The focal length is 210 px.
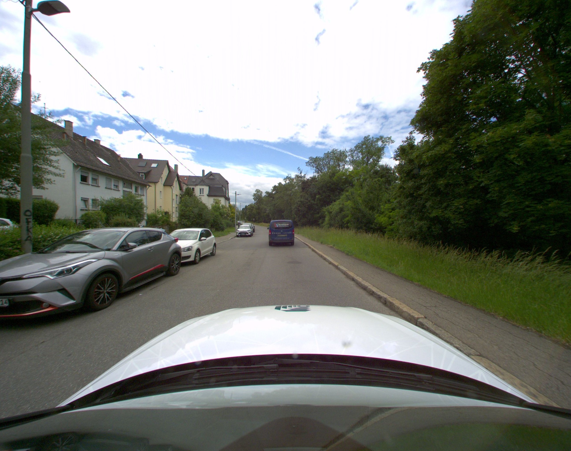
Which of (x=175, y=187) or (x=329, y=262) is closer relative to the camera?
(x=329, y=262)

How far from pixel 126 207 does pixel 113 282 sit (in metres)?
24.3

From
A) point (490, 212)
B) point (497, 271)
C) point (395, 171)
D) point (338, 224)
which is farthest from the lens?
point (338, 224)

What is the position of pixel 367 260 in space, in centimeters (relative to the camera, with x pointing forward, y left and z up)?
(896, -329, -149)

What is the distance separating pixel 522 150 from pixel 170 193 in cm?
5052

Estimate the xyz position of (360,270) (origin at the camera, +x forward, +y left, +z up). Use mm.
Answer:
(6593, -2199, -1401)

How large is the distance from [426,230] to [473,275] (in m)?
3.76

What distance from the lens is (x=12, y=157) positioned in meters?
12.5

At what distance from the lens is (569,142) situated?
5.39 m

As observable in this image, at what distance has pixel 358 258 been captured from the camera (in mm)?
9382

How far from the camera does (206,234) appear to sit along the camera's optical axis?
33.6 feet

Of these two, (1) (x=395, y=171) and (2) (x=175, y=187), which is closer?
(1) (x=395, y=171)

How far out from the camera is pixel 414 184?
9043 mm

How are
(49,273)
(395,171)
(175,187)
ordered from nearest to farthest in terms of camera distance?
1. (49,273)
2. (395,171)
3. (175,187)

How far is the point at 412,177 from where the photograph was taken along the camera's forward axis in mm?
9263

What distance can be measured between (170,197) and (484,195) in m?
49.6

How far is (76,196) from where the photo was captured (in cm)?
2229

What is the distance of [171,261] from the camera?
21.6ft

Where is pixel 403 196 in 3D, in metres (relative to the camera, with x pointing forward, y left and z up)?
(10.63, -5.69, 1.39)

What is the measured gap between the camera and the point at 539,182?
5.64 meters

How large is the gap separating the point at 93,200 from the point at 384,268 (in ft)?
103

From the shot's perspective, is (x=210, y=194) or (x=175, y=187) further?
(x=210, y=194)

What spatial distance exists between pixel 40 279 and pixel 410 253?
34.3 ft
